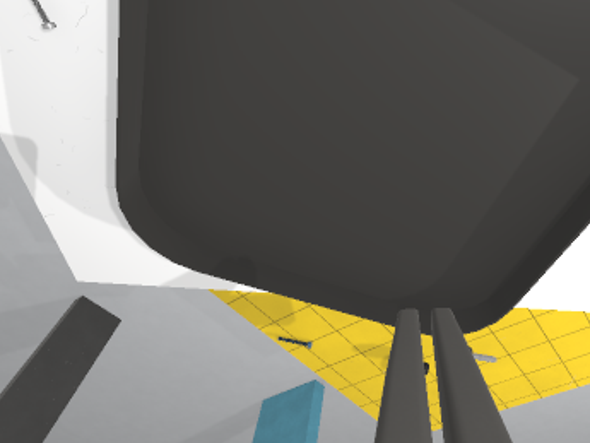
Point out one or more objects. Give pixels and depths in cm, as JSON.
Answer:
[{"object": "tray", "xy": [409, 98], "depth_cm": 22.1}]

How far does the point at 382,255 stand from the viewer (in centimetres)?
29.0

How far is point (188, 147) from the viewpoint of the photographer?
0.880ft

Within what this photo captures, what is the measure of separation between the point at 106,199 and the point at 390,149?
18.8cm

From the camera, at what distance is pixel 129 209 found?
280 mm

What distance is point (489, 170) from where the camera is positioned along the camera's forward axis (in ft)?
0.771

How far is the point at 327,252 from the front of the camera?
0.297 m

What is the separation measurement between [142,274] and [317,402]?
1.732m

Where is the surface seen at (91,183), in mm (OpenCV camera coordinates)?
(-122, -23, 302)

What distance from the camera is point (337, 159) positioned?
253 millimetres

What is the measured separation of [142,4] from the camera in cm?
22.0

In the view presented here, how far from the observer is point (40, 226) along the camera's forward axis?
1.628m

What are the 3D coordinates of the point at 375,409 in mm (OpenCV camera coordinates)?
(85, 196, 418)
